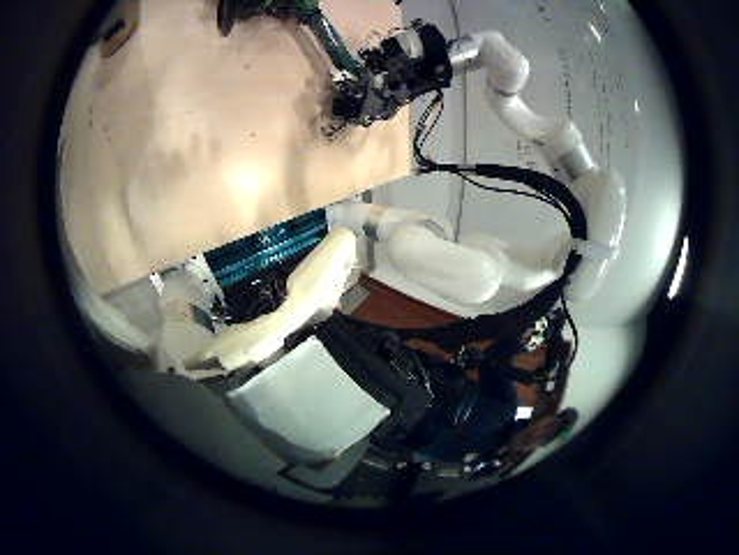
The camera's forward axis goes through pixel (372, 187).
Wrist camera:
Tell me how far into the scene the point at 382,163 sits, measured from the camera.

601 mm

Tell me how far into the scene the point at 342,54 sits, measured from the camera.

304 mm

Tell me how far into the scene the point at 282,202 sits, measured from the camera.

338 mm

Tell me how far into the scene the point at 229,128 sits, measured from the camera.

235 mm

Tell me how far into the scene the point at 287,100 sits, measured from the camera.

309 mm

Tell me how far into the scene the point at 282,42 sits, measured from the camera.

264 mm

